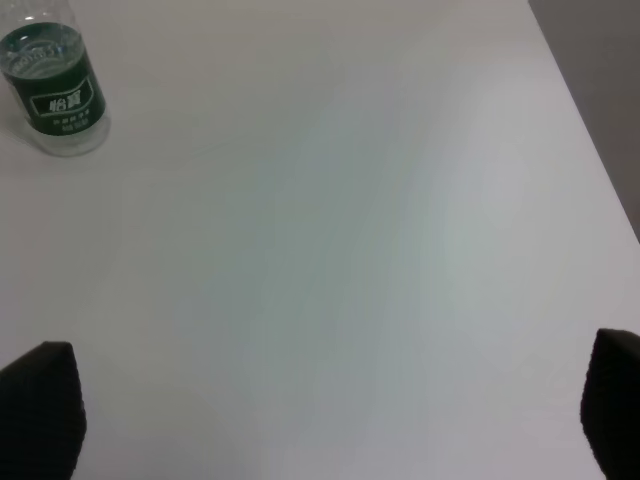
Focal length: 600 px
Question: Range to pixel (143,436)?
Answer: approximately 334 millimetres

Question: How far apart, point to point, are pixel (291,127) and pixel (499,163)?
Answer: approximately 164 millimetres

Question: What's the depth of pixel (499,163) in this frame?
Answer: approximately 462 millimetres

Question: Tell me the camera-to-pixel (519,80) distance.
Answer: approximately 520 millimetres

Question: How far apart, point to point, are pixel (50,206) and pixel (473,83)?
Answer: approximately 351 millimetres

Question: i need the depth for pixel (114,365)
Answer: approximately 359 millimetres

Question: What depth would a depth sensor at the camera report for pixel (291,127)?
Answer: approximately 482 millimetres

